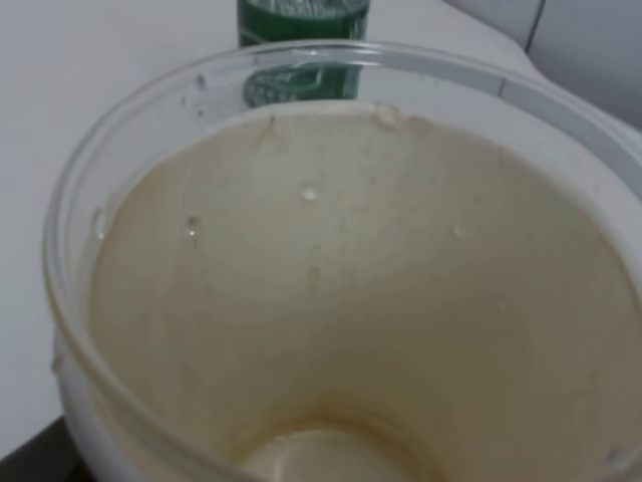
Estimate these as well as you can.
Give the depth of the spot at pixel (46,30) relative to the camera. About 364 millimetres
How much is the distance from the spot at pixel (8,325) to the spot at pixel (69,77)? About 176 millimetres
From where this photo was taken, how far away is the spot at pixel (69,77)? About 334 millimetres
